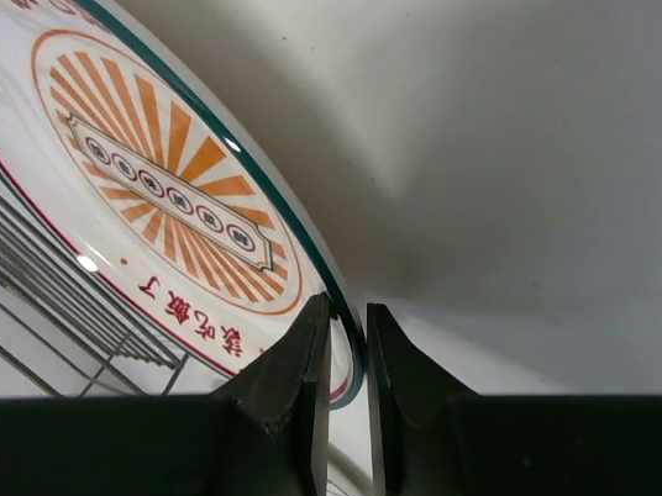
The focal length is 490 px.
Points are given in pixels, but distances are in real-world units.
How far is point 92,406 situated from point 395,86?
2.90 inches

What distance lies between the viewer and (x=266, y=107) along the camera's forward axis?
11.5 centimetres

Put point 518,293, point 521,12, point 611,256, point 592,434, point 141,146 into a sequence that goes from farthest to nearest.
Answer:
point 141,146 → point 518,293 → point 611,256 → point 521,12 → point 592,434

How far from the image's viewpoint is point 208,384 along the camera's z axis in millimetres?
352

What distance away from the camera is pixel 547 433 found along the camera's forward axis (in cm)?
3.2

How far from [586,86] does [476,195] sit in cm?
3.2

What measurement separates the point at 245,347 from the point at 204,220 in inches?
3.15

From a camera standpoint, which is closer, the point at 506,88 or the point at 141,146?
the point at 506,88

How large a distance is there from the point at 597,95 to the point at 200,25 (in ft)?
0.270

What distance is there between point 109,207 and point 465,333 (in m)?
0.159

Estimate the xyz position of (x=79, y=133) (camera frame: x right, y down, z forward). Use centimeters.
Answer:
(-8.9, -4.0, 17.5)

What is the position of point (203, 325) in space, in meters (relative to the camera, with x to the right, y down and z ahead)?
(-0.061, 0.037, 0.238)

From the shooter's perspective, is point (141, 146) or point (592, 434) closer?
point (592, 434)

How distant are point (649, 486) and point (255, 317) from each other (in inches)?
7.44

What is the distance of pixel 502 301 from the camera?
0.380 ft

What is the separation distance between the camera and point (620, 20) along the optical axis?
0.200 feet

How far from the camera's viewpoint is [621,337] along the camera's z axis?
101 mm

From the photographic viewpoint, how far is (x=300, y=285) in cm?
16.5

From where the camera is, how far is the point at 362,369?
151mm

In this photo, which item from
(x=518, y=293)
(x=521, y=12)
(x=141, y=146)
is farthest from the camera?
(x=141, y=146)

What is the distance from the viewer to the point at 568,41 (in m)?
0.066

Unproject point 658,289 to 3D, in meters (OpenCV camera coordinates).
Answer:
(0.061, 0.008, 0.087)
